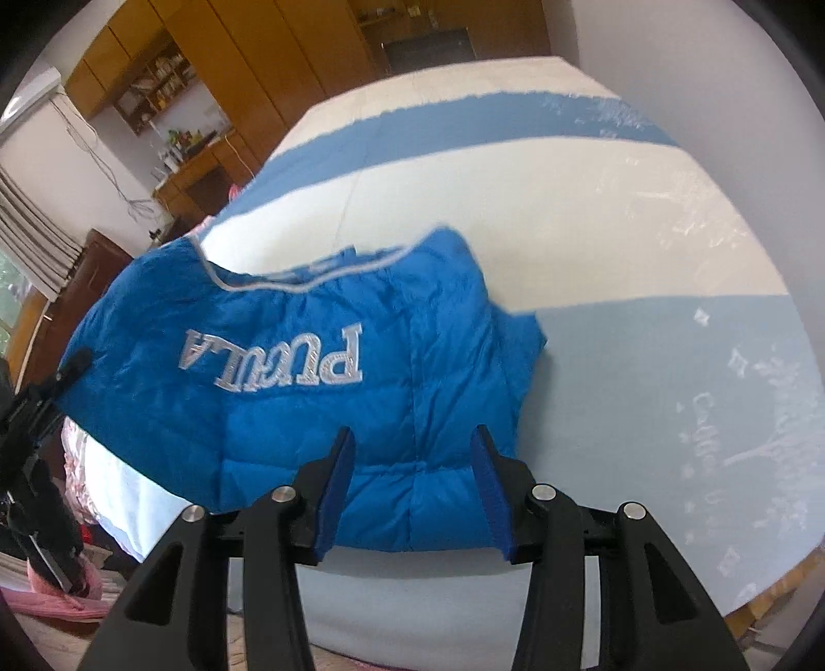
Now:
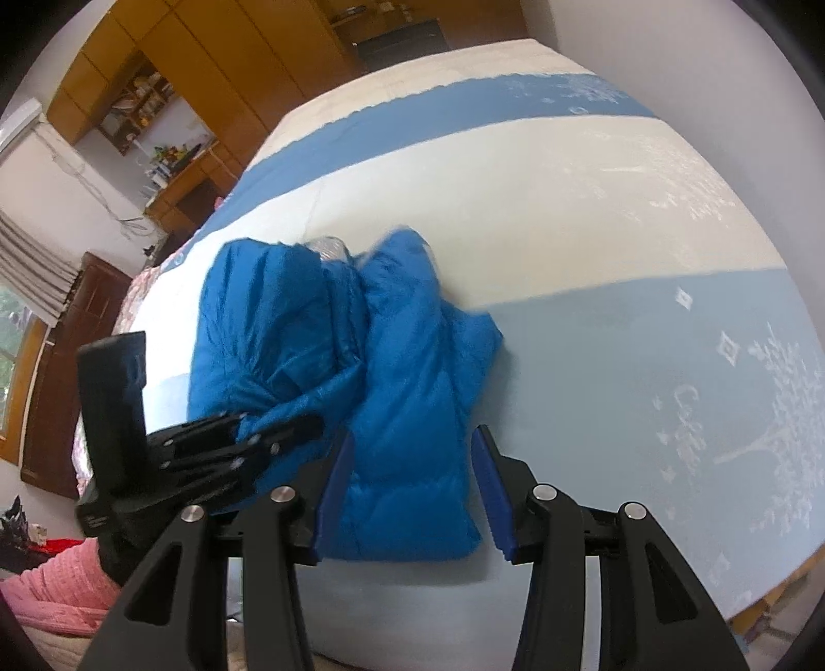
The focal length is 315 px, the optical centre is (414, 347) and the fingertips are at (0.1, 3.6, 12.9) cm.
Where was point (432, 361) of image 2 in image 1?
[486, 355]
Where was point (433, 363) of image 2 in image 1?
[486, 357]
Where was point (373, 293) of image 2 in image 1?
[420, 287]
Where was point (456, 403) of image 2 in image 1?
[509, 394]
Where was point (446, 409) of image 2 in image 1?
[499, 400]
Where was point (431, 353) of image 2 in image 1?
[484, 348]
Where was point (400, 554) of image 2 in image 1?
[439, 544]
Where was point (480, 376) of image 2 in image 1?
[529, 372]
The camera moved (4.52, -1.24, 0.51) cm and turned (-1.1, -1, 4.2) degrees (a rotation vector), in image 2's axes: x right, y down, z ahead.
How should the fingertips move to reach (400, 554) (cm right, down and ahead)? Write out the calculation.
Same point in image 1: (439, 544)
Lens distortion: too large to triangulate
Depth: about 17.9 cm
Right of the camera: about -0.9 cm
Down from the camera: about 13.9 cm
From the fingertips = (right, down, depth) - fingertips = (-0.9, 13.9, 17.9) - (0.1, 3.6, 12.9) = (-1.0, 10.3, 5.0) cm
Between the fingers? no
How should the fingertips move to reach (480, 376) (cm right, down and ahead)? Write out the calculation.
Same point in image 1: (529, 372)
Lens distortion: too large to triangulate
Depth: about 22.0 cm
Right of the camera = (x - centre x) * depth / focal length = (480 - 414) * 22.0 / 315 = 4.6 cm
Down from the camera = (y - centre y) * depth / focal length = (376 - 347) * 22.0 / 315 = 2.0 cm
From the fingertips = (right, down, depth) - fingertips = (4.6, 2.0, 22.0) - (0.1, 3.6, 12.9) = (4.5, -1.6, 9.1) cm
Between the fingers? no
